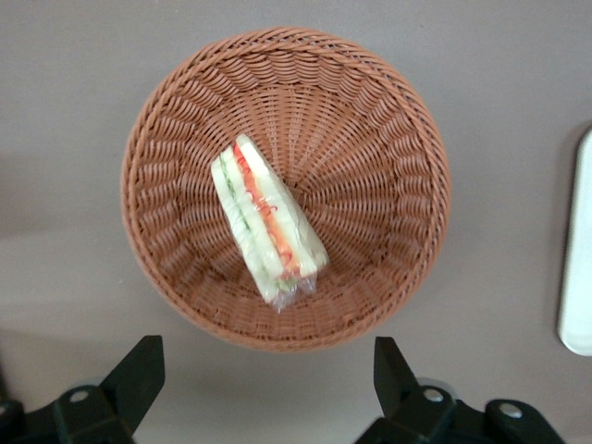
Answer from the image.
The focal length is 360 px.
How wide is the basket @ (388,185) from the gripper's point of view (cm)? Roughly 28.9 cm.
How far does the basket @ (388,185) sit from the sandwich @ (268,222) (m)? Roughly 0.141 m.
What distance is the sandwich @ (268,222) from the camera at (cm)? Roughly 27.8 cm.
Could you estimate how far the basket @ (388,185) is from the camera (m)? Roughly 0.355 m.
